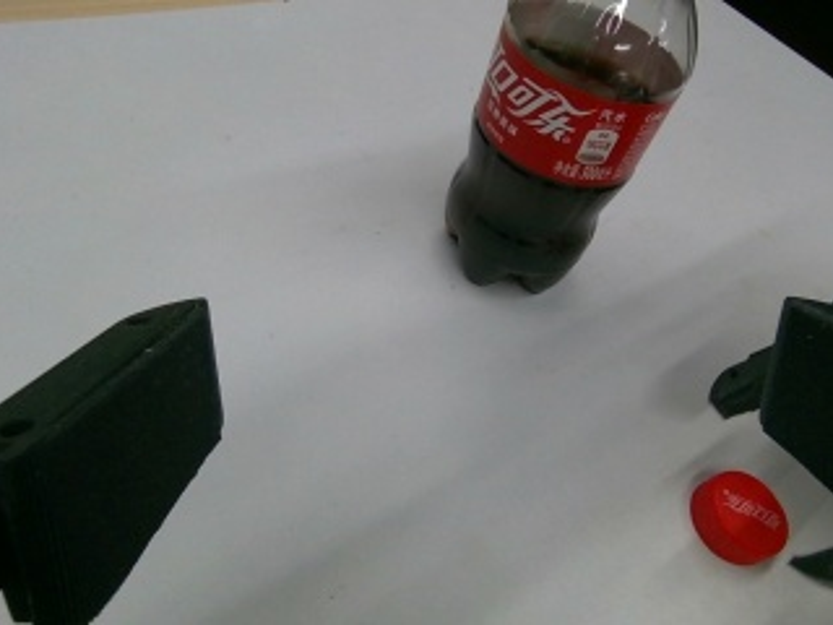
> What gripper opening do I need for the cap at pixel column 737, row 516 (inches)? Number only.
1.2
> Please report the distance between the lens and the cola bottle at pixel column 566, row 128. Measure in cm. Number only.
17.4
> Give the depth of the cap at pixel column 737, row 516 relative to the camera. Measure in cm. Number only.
19.0
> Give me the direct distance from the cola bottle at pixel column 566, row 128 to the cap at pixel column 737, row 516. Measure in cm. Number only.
14.1
